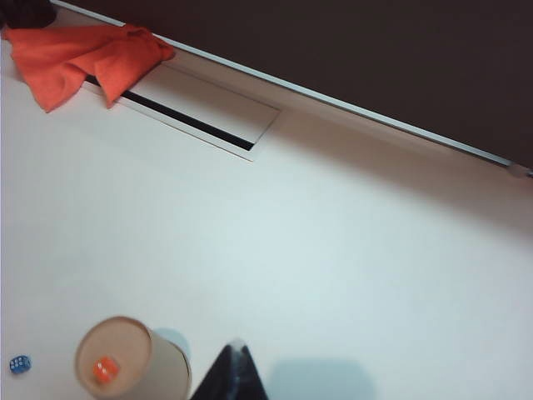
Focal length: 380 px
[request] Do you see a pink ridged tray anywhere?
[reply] No.
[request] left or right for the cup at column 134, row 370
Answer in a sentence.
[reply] To center on the cup at column 134, row 370, the arm must translate left.
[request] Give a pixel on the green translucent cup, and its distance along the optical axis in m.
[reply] I don't see a green translucent cup.
